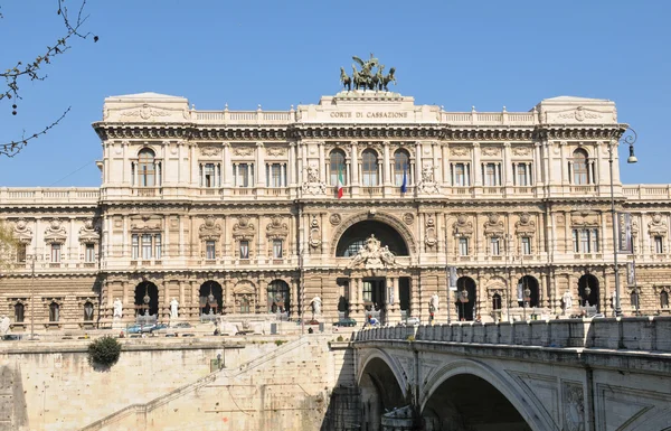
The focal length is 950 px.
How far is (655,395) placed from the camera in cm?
1898

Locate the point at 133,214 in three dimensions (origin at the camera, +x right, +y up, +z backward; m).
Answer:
(-16.81, 0.09, -79.00)

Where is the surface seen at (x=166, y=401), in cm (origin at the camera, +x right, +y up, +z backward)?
(-1053, -1153, -5894)

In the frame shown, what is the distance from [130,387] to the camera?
63969 mm

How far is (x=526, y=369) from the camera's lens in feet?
84.9

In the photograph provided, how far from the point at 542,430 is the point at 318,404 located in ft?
128

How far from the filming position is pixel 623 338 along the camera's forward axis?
21.1 m

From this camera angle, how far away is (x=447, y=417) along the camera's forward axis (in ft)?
129

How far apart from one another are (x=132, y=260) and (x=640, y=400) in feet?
207

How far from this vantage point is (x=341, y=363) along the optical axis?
209 ft

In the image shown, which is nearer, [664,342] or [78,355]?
[664,342]

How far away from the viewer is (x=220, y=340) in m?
66.4

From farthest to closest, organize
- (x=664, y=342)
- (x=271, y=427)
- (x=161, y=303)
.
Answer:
(x=161, y=303) → (x=271, y=427) → (x=664, y=342)

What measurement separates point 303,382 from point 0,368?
20003mm

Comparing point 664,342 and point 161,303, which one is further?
point 161,303

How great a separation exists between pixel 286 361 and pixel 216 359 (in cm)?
564

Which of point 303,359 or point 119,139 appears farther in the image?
point 119,139

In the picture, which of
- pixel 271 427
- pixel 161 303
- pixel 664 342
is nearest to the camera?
pixel 664 342

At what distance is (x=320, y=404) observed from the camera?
205 feet

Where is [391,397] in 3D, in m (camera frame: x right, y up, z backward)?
(3.26, -10.52, -54.75)

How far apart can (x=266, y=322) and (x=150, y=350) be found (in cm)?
1017

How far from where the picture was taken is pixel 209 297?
79125 millimetres

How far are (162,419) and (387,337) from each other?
1726cm
